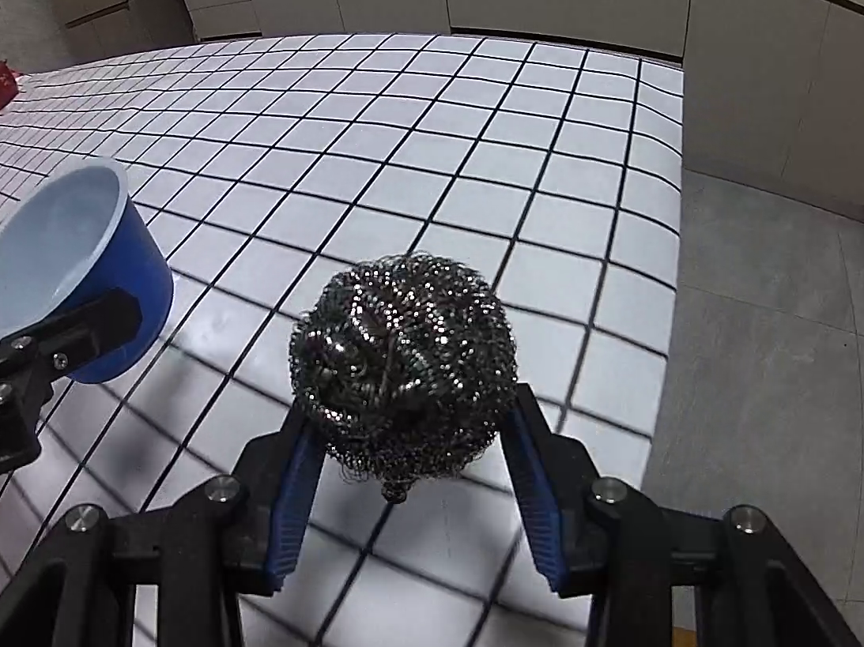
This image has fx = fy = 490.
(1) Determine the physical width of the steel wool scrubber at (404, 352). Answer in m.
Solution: Just about 0.046 metres.
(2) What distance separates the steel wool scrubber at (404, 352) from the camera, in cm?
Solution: The depth is 8.8 centimetres.
